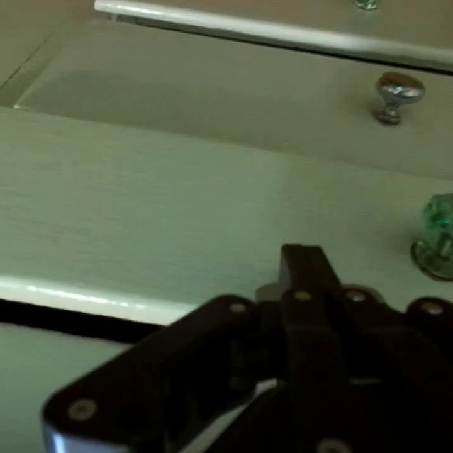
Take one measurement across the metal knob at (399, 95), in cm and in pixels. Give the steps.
Physical span ~ 3.1 cm
Edge pixels: (399, 123), (400, 73)
Span in pixels = sqrt((400 - 399)**2 + (123 - 73)**2) = 50 px
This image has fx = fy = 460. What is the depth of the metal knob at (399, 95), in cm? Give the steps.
Depth = focal length * physical span / span in pixels = 460 * 3.1 / 50 = 28.5 cm
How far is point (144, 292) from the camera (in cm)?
16.4
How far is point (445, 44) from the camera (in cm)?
37.4
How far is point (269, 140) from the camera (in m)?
0.278
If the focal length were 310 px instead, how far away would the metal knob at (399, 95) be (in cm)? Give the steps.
Depth = focal length * physical span / span in pixels = 310 * 3.1 / 50 = 19.2 cm
